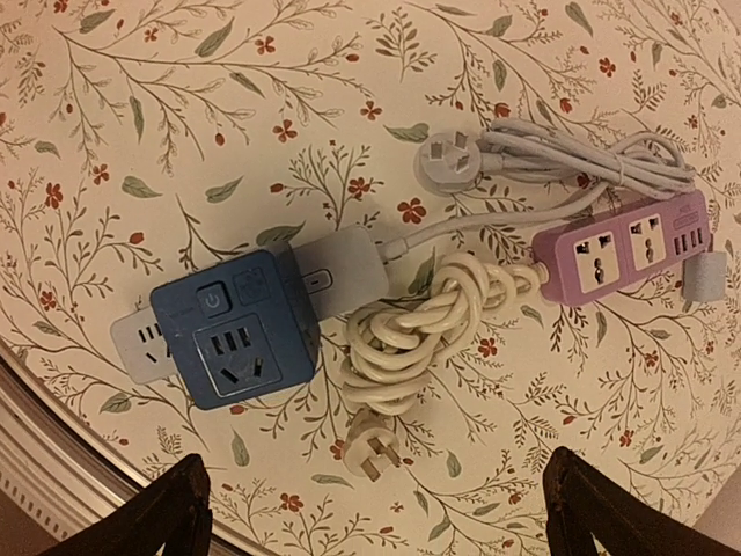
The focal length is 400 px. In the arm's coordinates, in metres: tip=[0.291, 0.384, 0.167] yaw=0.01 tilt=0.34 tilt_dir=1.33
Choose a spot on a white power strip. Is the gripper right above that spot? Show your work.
White power strip: at (338, 263)
Spot straight below the gripper: (355, 352)
Offset right in the image ≈ -0.008 m
Offset up in the image ≈ 0.048 m
Image right, in the arm's axes = (cos(yaw), sin(yaw)) = (cos(0.01), sin(0.01)) = (1.000, 0.010)
Image up, in the arm's axes = (-sin(yaw), cos(yaw)) = (-0.010, 1.000)
Move = offset right × image right + offset up × image up = -0.008 × (1.000, 0.010) + 0.048 × (-0.010, 1.000) = (-0.008, 0.048) m
Target = tip + move = (0.291, 0.384) + (-0.008, 0.048) = (0.283, 0.432) m
Distance to move = √((-0.008)² + 0.048²) = 0.049 m
Lined up (within 0.02 m)? 0.049 ≥ 0.02, so no
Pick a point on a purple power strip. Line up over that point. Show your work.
Purple power strip: at (598, 255)
Spot straight below the gripper: (355, 352)
Offset right in the image ≈ 0.156 m
Offset up in the image ≈ 0.048 m
Image right, in the arm's axes = (cos(yaw), sin(yaw)) = (cos(0.01), sin(0.01)) = (1.000, 0.010)
Image up, in the arm's axes = (-sin(yaw), cos(yaw)) = (-0.010, 1.000)
Move = offset right × image right + offset up × image up = 0.156 × (1.000, 0.010) + 0.048 × (-0.010, 1.000) = (0.156, 0.050) m
Target = tip + move = (0.291, 0.384) + (0.156, 0.050) = (0.447, 0.434) m
Distance to move = √(0.156² + 0.050²) = 0.164 m
Lined up before moving (within 0.02 m)? 0.164 ≥ 0.02, so no
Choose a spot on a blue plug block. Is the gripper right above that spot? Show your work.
Blue plug block: at (237, 321)
Spot straight below the gripper: (355, 352)
Offset right in the image ≈ -0.049 m
Offset up in the image ≈ 0.029 m
Image right, in the arm's axes = (cos(yaw), sin(yaw)) = (cos(0.01), sin(0.01)) = (1.000, 0.010)
Image up, in the arm's axes = (-sin(yaw), cos(yaw)) = (-0.010, 1.000)
Move = offset right × image right + offset up × image up = -0.049 × (1.000, 0.010) + 0.029 × (-0.010, 1.000) = (-0.049, 0.029) m
Target = tip + move = (0.291, 0.384) + (-0.049, 0.029) = (0.242, 0.413) m
Distance to move = √((-0.049)² + 0.029²) = 0.057 m
Lined up (within 0.02 m)? 0.057 ≥ 0.02, so no
